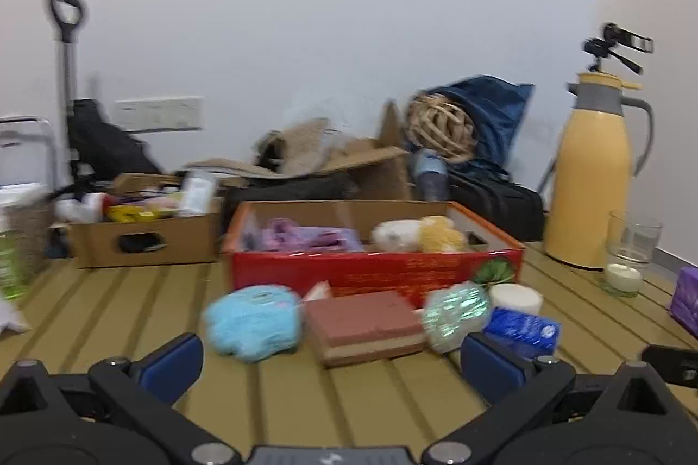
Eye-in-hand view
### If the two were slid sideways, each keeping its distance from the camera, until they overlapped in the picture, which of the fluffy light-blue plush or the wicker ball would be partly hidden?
The wicker ball.

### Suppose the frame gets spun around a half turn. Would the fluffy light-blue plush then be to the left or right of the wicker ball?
Right.

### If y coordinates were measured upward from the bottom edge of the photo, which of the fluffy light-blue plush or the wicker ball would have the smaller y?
The fluffy light-blue plush.

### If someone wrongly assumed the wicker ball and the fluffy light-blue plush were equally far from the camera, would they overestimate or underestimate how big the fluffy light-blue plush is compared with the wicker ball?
Overestimate.

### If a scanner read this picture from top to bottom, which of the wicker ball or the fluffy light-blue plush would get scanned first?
The wicker ball.

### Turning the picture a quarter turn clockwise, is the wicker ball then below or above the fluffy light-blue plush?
Below.

